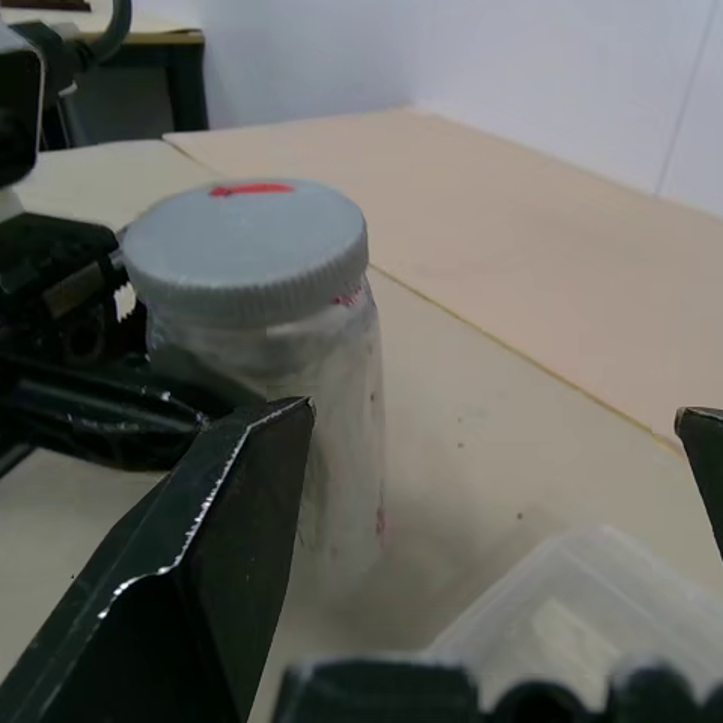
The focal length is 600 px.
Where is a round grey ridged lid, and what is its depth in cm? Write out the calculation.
Location: (237, 255)
Endpoints: (127, 265), (367, 241)
Size in pixels = sqrt((367 - 127)**2 + (265 - 241)**2) = 241 px
Real size ~ 4.7 cm
Distance = focal length * real size / size in pixels = 600 * 4.7 / 241 = 11.7 cm
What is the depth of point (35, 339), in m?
0.15
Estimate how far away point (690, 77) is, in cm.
62.6
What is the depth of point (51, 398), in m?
0.14
